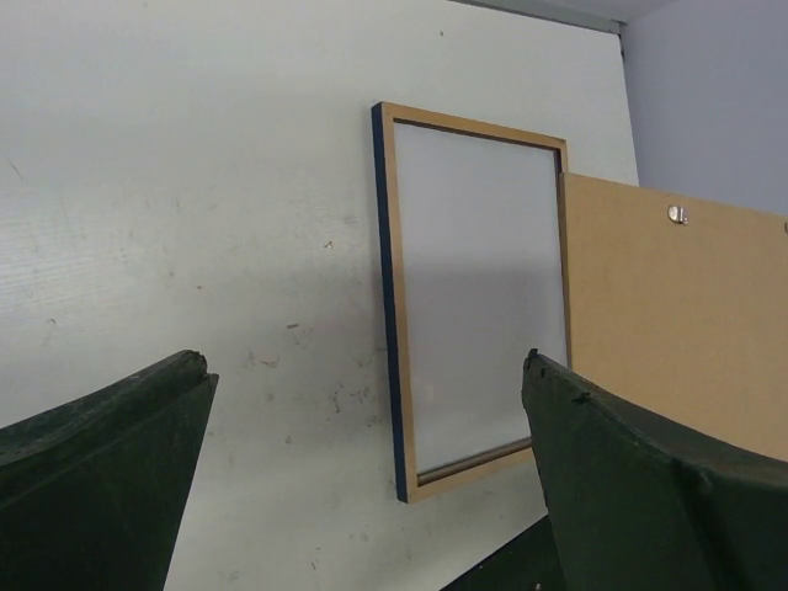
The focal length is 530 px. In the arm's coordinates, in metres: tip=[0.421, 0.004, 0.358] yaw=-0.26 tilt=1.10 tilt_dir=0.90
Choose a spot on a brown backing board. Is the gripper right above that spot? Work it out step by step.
Brown backing board: pixel (697, 298)
Spot straight below the gripper: (115, 346)
Error right in the picture ≈ 0.223 m
Error up in the picture ≈ 0.029 m
Picture right, in the arm's axes = (cos(yaw), sin(yaw)) = (cos(-0.26), sin(-0.26)) = (0.966, -0.257)
Picture up, in the arm's axes = (-sin(yaw), cos(yaw)) = (0.257, 0.966)
Move = error right × picture right + error up × picture up = 0.223 × (0.966, -0.257) + 0.029 × (0.257, 0.966) = (0.223, -0.029) m
New position = tip + move = (0.421, 0.004) + (0.223, -0.029) = (0.644, -0.025) m
Distance to move = √(0.223² + (-0.029)²) = 0.225 m
Lined up (within 0.02 m)? 0.225 ≥ 0.02, so no
